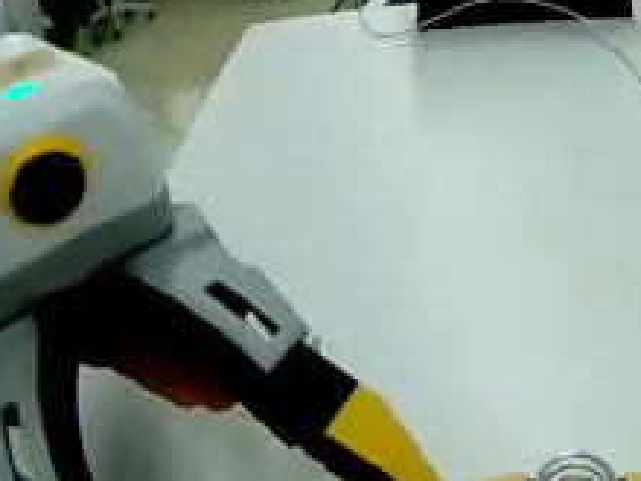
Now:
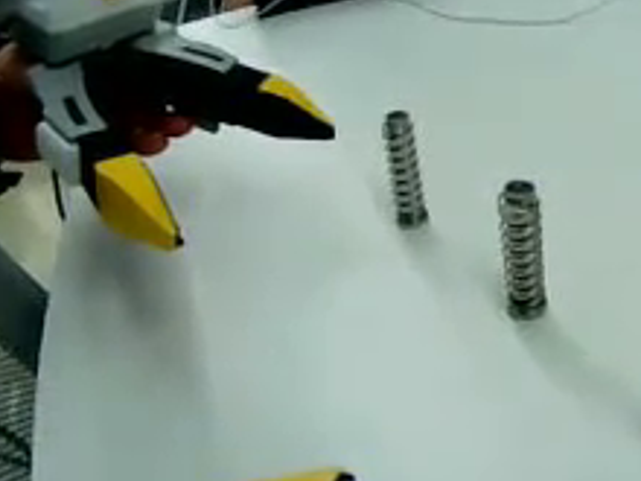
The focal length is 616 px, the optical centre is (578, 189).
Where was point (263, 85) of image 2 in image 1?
[334, 421]
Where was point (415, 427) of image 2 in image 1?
out of view
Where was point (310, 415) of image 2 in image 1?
out of view
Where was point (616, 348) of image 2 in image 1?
out of view
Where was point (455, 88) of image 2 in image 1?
out of view
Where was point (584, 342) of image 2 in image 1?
out of view
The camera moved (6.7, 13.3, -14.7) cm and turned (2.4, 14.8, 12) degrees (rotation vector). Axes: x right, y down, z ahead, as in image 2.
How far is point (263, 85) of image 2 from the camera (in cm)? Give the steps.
Same point in image 1: (334, 421)
Lens distortion: too large to triangulate
Depth ≈ 27.4 cm
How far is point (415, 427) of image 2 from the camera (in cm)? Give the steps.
Same point in image 1: out of view, so can't triangulate
Depth ≈ 19.6 cm
